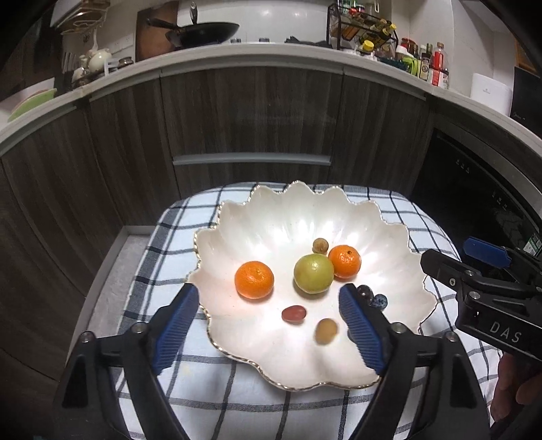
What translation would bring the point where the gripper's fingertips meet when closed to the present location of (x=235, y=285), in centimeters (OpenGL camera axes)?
(-3.7, -2.7, -9.4)

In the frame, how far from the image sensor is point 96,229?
67.0 cm

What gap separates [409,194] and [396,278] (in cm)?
71.9

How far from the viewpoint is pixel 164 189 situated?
76.7cm

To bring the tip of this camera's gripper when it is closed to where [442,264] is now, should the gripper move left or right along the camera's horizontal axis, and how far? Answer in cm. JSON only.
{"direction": "right", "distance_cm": 11.8}

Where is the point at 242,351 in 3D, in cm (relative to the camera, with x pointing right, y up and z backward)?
(-2.1, -10.1, -15.1)

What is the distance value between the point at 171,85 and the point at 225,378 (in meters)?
0.744

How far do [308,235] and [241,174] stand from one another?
0.498 meters

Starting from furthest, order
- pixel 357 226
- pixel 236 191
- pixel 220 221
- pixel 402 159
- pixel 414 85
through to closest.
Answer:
1. pixel 402 159
2. pixel 414 85
3. pixel 236 191
4. pixel 357 226
5. pixel 220 221

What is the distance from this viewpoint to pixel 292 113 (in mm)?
587

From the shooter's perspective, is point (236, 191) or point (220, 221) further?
point (236, 191)

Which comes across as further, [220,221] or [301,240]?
[301,240]

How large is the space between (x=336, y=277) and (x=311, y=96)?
1.846 feet

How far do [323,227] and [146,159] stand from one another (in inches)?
27.83

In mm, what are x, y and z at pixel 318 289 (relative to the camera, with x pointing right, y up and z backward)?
(56, -65, -221)

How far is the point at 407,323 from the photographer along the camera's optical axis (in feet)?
0.570

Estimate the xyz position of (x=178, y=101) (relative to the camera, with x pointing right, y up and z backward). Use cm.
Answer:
(-29.1, 42.1, -53.3)

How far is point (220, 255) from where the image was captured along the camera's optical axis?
0.793 ft

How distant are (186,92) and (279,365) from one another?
0.719m

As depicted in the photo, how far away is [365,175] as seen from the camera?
0.742 m

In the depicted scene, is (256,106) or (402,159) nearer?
(256,106)

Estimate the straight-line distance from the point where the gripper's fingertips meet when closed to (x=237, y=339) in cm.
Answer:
8.0

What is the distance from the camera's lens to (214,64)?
0.461m

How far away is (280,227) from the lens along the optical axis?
1.020 feet

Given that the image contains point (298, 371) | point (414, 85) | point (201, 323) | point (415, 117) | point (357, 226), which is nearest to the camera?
point (298, 371)

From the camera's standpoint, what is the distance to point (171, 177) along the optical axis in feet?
2.397

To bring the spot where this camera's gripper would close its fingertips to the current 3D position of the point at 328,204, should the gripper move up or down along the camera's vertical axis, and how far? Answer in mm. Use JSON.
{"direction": "up", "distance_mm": 76}
